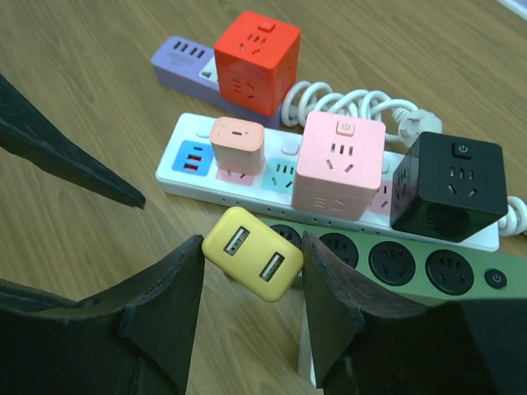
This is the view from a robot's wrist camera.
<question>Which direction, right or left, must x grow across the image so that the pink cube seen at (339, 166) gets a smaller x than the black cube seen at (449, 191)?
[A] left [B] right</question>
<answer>[B]</answer>
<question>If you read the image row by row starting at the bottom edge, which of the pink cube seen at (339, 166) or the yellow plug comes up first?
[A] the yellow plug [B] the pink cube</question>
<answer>[A]</answer>
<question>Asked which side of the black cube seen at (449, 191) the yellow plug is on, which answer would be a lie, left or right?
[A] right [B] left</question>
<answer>[A]</answer>
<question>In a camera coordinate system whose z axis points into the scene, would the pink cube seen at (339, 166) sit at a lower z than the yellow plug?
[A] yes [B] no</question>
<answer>[B]</answer>
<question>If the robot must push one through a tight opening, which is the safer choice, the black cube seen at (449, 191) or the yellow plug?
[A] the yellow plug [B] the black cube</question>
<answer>[A]</answer>
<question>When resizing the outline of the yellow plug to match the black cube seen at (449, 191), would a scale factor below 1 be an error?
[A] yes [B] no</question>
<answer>[A]</answer>
